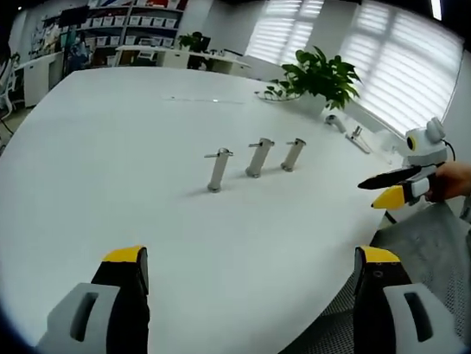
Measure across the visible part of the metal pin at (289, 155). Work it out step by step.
Actual size ≈ 6.6 cm
Opposite edges: (283, 169), (299, 138)
Apparent size = √((299 − 283)² + (169 − 138)²) = 35 px
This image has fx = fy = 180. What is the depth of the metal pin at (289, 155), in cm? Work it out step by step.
Distance from the camera = focal length × actual size ÷ apparent size = 180 × 6.6 ÷ 35 = 33.9 cm
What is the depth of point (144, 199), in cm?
19.4
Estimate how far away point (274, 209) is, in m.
0.26
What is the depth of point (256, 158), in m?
0.29
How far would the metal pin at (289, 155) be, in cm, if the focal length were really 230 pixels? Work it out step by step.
Distance from the camera = focal length × actual size ÷ apparent size = 230 × 6.6 ÷ 35 = 43.4 cm
